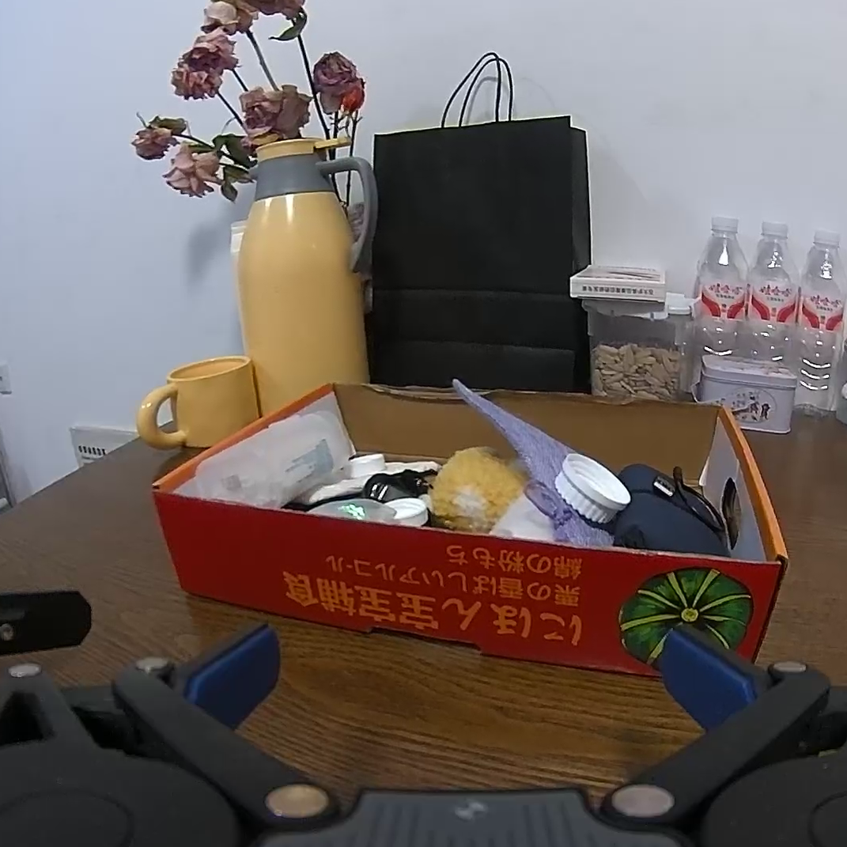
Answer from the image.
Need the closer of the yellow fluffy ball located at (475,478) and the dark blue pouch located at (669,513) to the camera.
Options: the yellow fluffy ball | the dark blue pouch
the dark blue pouch
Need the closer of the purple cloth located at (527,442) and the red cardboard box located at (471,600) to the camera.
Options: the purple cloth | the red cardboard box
the red cardboard box
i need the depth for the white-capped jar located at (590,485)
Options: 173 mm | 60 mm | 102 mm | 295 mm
295 mm
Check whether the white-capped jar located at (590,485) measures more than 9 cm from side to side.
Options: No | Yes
No
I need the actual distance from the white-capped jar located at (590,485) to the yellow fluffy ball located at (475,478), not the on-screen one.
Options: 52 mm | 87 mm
87 mm
